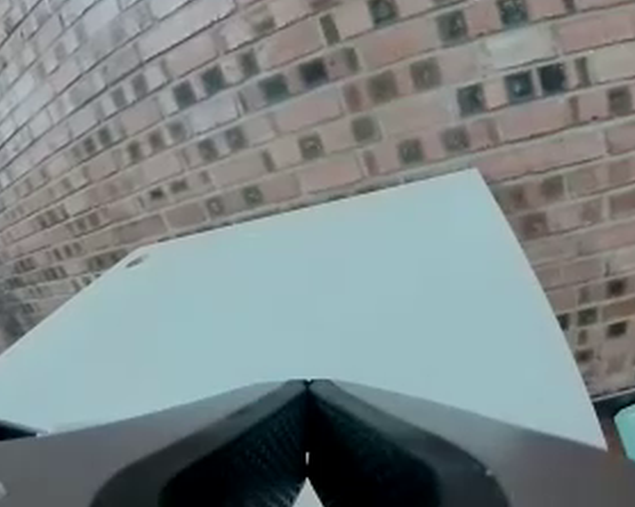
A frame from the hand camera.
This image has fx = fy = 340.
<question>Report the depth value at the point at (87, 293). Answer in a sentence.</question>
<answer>From where the picture was taken, the point at (87, 293) is about 63.8 cm away.</answer>
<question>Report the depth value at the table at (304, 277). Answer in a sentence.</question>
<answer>From where the picture was taken, the table at (304, 277) is about 40.7 cm away.</answer>
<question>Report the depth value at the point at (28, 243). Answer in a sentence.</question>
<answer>From where the picture was taken, the point at (28, 243) is about 100.9 cm away.</answer>
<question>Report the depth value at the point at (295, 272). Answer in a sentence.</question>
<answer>From where the picture was taken, the point at (295, 272) is about 42.4 cm away.</answer>
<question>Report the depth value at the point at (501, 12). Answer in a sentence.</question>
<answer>From where the picture was taken, the point at (501, 12) is about 41.2 cm away.</answer>
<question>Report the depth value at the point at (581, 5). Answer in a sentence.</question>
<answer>From where the picture was taken, the point at (581, 5) is about 37.0 cm away.</answer>
